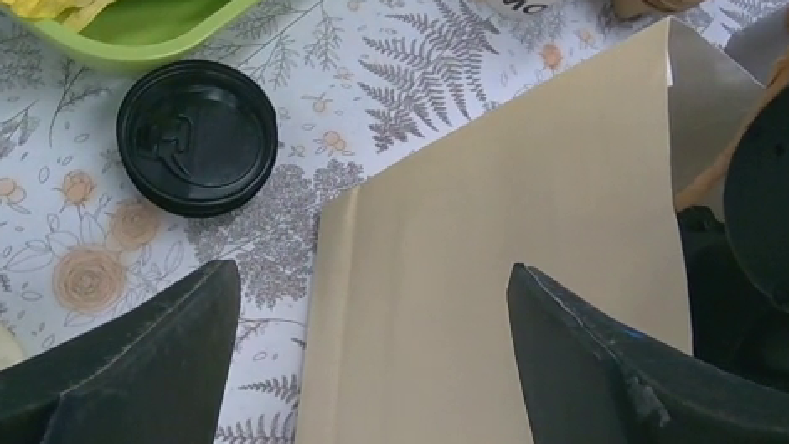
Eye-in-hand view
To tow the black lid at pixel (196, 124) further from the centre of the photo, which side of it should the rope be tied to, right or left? left
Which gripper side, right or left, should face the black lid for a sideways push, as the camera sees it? left
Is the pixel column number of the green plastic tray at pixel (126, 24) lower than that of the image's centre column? yes
